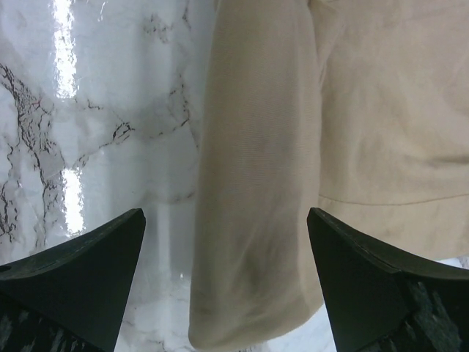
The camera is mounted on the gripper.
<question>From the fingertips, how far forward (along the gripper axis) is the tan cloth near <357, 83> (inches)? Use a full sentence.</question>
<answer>Depth-wise, along the approach, the tan cloth near <357, 83> lies in front of the fingers by 3.6 in.</answer>
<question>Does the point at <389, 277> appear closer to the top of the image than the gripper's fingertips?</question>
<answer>No.</answer>
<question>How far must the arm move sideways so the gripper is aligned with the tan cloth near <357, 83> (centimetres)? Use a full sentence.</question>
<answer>Compared with the fingertips, the tan cloth near <357, 83> sits off to the side by 8.9 cm right.</answer>
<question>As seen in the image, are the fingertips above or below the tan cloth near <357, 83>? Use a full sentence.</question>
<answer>In the image, the fingertips are below the tan cloth near <357, 83>.</answer>
